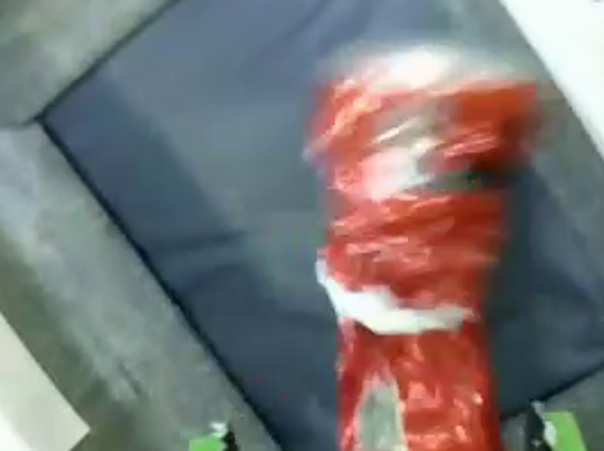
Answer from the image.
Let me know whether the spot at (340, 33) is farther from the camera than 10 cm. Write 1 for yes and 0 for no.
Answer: 1
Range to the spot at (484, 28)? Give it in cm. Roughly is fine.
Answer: Roughly 28 cm from the viewpoint.
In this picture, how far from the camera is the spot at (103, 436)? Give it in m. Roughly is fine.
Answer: 0.32 m from the camera.
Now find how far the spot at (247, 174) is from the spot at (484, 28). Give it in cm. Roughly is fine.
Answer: About 11 cm, straight-line.
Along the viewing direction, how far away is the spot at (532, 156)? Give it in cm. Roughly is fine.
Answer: Roughly 29 cm.
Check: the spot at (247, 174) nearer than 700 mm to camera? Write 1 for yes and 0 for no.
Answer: 1
